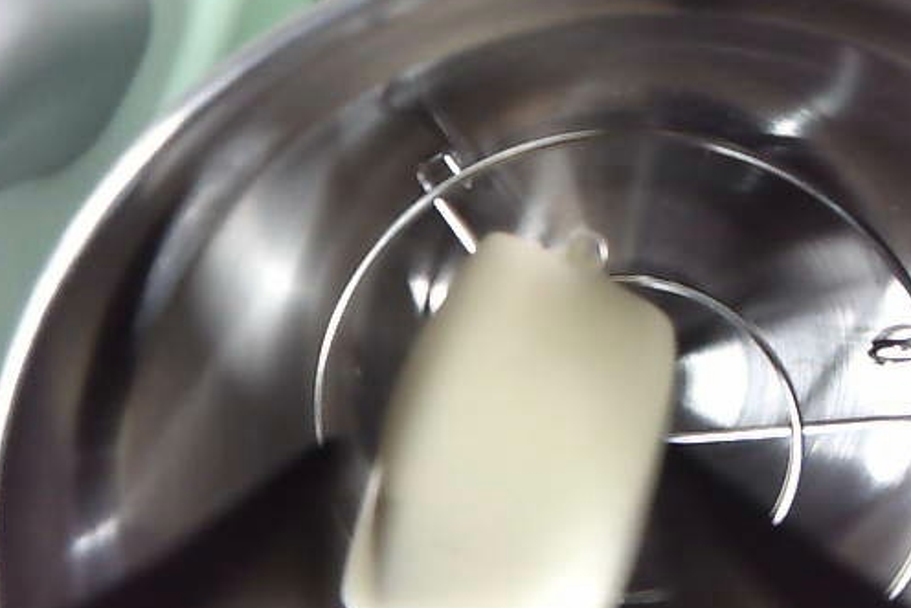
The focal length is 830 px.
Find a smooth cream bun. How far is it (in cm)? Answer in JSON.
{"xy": [515, 434], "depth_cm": 9.9}
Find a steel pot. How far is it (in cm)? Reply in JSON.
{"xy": [166, 232], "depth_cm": 10.2}
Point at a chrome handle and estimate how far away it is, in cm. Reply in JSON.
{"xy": [0, 67], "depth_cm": 10.9}
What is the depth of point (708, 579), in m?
0.095
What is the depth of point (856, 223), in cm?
13.2
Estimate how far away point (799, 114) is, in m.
0.123
